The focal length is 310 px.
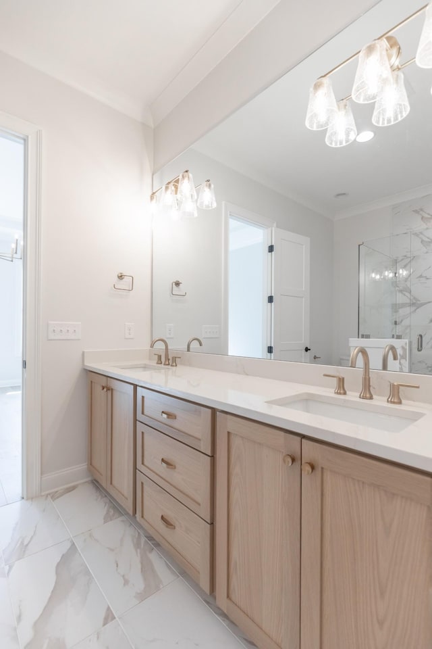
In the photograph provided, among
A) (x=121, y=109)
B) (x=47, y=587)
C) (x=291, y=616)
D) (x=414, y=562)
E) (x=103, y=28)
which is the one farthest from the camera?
(x=121, y=109)

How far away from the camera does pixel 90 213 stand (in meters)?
2.16

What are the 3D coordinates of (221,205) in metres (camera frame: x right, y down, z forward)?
(0.03, -0.75, 1.98)

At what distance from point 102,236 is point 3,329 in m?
4.20

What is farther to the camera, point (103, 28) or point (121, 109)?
point (121, 109)

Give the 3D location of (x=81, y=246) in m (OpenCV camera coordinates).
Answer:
(-0.91, -0.53, 2.12)

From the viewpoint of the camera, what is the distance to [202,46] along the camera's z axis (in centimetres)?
187

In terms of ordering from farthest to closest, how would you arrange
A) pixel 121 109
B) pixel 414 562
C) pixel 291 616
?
pixel 121 109, pixel 291 616, pixel 414 562

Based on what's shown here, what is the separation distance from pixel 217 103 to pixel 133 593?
2.51 m

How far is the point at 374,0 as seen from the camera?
1.19 metres

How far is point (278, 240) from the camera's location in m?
1.61

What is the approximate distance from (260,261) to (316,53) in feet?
3.07

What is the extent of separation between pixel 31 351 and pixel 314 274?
1.71 metres

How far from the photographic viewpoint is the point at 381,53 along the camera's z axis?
1.12 metres

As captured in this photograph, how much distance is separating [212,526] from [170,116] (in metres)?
2.58

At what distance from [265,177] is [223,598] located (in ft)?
5.99

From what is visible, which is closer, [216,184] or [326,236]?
[326,236]

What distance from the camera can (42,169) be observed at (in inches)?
76.1

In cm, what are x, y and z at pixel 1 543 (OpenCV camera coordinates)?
(-104, 106, 151)

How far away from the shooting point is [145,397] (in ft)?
4.93

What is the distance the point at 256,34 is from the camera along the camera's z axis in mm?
1641

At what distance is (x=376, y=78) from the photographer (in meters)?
1.14

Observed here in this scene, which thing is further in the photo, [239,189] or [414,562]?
[239,189]
